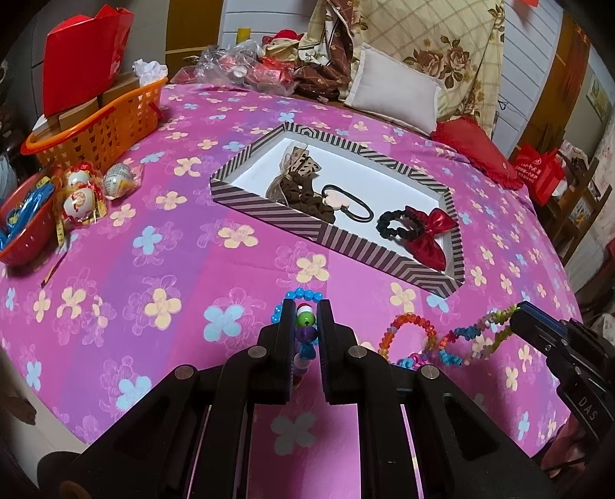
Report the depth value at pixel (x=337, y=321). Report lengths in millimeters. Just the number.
220
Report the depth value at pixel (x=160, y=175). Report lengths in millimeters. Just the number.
304
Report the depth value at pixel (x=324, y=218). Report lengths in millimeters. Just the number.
278
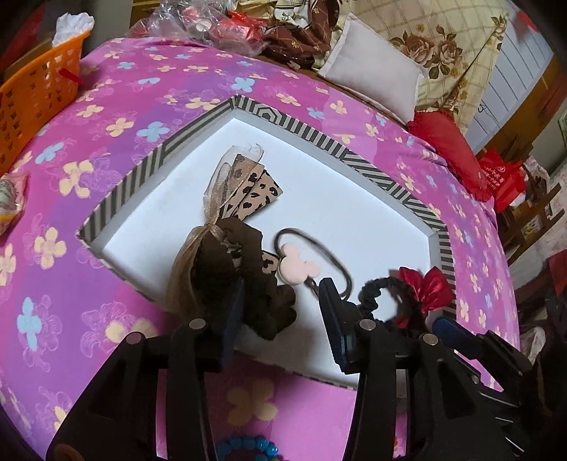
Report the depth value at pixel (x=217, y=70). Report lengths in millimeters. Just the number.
331
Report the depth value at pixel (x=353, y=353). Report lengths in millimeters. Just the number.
70
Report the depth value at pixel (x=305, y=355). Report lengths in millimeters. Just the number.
145
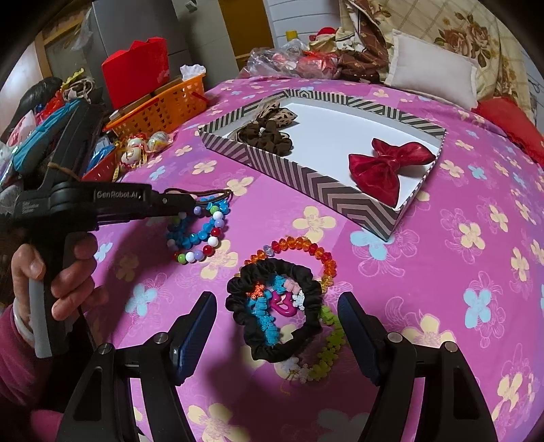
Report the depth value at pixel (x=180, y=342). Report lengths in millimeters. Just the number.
70
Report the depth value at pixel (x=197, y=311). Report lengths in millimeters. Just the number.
91
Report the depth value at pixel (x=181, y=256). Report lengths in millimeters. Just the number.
183
